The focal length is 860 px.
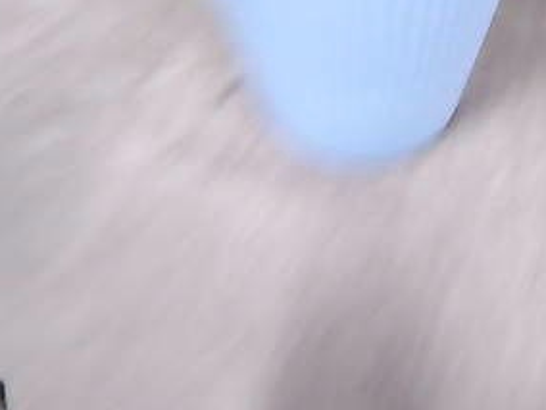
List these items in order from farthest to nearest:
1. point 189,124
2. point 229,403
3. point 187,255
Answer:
1. point 189,124
2. point 187,255
3. point 229,403

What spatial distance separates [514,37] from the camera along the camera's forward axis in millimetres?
249

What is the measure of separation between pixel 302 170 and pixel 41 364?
0.08 meters

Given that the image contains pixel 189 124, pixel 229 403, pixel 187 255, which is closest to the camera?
pixel 229 403

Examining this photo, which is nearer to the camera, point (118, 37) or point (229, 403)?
point (229, 403)

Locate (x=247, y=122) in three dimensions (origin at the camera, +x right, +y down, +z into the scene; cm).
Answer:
(-0.7, -2.3, 24.3)

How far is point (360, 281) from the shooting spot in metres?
0.22

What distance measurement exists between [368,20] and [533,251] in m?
0.08

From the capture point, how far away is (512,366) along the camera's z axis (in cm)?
20.2

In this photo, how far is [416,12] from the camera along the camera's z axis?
172 millimetres

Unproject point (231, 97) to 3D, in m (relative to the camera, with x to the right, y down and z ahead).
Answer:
(-0.012, -0.031, 0.248)

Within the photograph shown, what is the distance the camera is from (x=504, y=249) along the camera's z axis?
0.22m

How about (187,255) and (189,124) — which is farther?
(189,124)

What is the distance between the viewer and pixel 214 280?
0.22 metres

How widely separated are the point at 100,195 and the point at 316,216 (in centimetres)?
5.9

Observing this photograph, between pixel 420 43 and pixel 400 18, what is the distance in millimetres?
12

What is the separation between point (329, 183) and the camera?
9.09 inches

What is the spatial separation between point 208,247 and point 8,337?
0.180ft

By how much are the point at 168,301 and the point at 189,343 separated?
13 millimetres

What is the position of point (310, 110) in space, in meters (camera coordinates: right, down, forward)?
(0.009, -0.022, 0.207)

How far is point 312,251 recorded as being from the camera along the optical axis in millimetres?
222

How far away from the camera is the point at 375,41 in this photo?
0.581 ft

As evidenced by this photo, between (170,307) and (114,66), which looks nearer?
(170,307)
